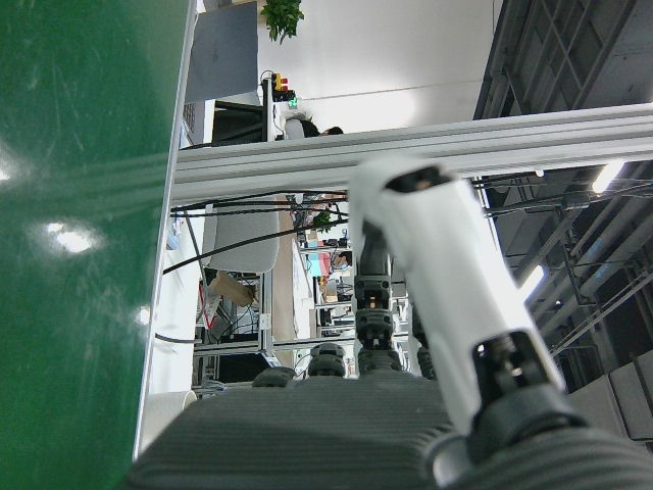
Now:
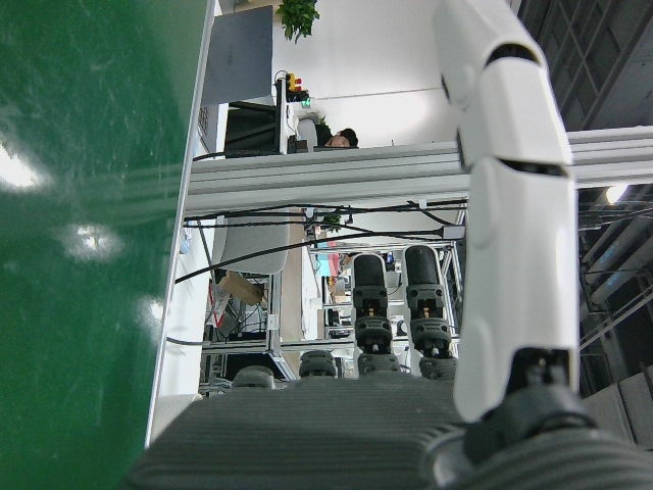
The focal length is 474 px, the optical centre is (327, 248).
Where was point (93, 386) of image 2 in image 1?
[80, 362]
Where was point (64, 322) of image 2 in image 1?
[48, 292]
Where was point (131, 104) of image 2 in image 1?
[113, 76]
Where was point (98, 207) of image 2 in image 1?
[81, 178]
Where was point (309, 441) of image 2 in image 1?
moved
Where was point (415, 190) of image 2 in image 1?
hidden
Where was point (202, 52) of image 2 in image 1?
[186, 35]
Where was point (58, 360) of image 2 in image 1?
[42, 332]
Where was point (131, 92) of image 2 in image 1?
[113, 64]
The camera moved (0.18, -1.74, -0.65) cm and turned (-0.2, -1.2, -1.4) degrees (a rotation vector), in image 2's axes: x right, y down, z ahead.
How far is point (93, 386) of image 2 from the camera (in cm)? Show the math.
Match in image 1: (80, 362)
Lens distortion: small
Corrected for the turn = (80, 362) rotated by (0.2, 1.2, 1.4) degrees = (90, 353)
Parallax in y = 353 - 386 = -33 px
Pixels from centre = 353 - 248 = 105 px
Depth = (focal length * move down - pixels from centre * move ahead) / parallax = (474 * (-1.74) - 105 * (-0.65)) / (-33) = (-824.76 - (-68.25)) / (-33) = -756.51 / (-33) = 22.9 cm
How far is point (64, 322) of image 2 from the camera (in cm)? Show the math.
Match in image 1: (48, 292)
Lens distortion: small
Corrected for the turn = (48, 292) rotated by (0.2, 1.2, 1.4) degrees = (60, 283)
Parallax in y = 283 - 322 = -39 px
Pixels from centre = 283 - 248 = 35 px
Depth = (focal length * move down - pixels from centre * move ahead) / parallax = (474 * (-1.74) - 35 * (-0.65)) / (-39) = (-824.76 - (-22.75)) / (-39) = -802.01 / (-39) = 20.6 cm
